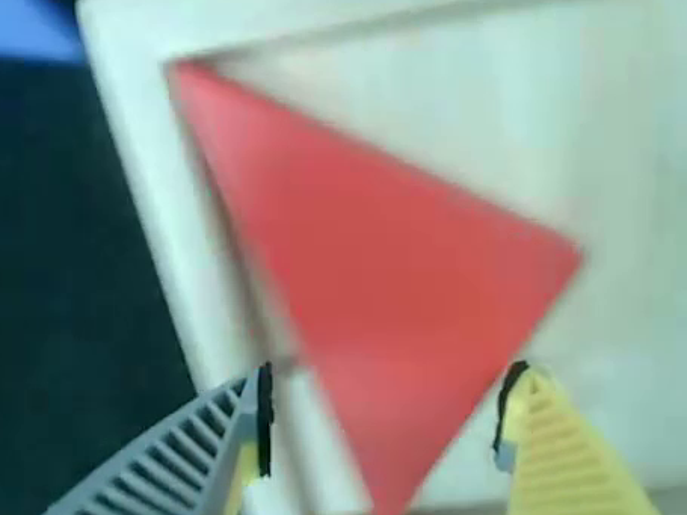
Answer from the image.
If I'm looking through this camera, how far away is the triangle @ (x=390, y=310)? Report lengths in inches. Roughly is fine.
Roughly 5 in from the viewpoint.

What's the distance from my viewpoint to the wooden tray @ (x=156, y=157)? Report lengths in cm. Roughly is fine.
It's about 11 cm away.

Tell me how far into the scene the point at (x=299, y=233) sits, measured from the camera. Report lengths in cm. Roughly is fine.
The camera is 11 cm from the point at (x=299, y=233).

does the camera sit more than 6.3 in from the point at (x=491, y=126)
No.

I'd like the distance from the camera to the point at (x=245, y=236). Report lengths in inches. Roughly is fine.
Depth: 5 in.

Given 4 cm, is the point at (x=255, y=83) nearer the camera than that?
No.

